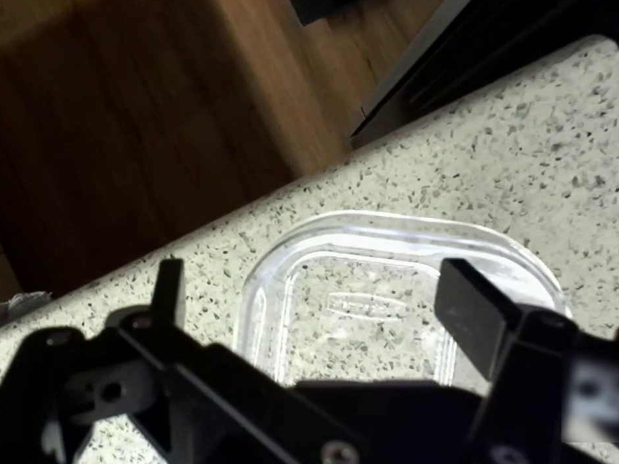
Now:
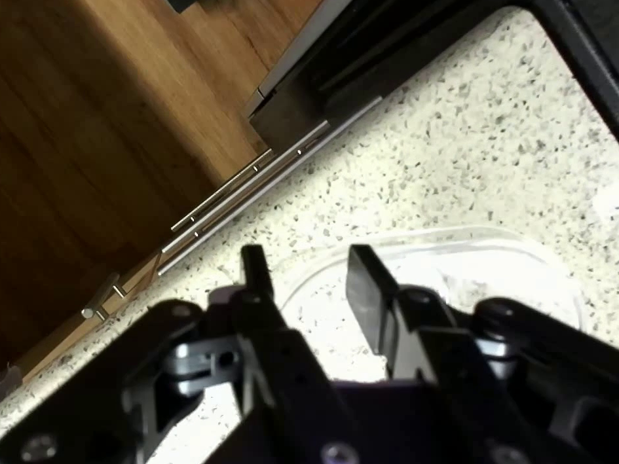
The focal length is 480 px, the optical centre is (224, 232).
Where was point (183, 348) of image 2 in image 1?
moved
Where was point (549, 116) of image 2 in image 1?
[616, 153]
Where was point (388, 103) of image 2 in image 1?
[439, 112]
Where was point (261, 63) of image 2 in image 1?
[375, 86]
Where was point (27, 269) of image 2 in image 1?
[113, 238]
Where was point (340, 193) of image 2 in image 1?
[370, 188]
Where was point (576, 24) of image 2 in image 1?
out of view
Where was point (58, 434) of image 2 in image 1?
on the gripper
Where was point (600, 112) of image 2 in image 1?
out of view
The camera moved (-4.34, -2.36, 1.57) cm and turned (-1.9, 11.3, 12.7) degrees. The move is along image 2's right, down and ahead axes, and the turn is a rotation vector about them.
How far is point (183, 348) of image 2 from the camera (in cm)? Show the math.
In image 1: it moved, so can't triangulate
Depth ≈ 11.0 cm
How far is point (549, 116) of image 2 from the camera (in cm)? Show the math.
In image 1: (616, 153)
Lens distortion: small
Corrected for the turn = (616, 153) rotated by (1.9, -11.3, -12.7) degrees = (457, 82)
Disparity in x = 457 − 549 = -92 px
Pixels from centre = 457 − 224 = 233 px
Depth = (focal length × move right − pixels from centre × move ahead) / disparity = (480 × (-4.34) − 233 × 1.57) / (-92) = (-2083.2 − 365.81) / (-92) = -2449.01 / (-92) = 26.6 cm
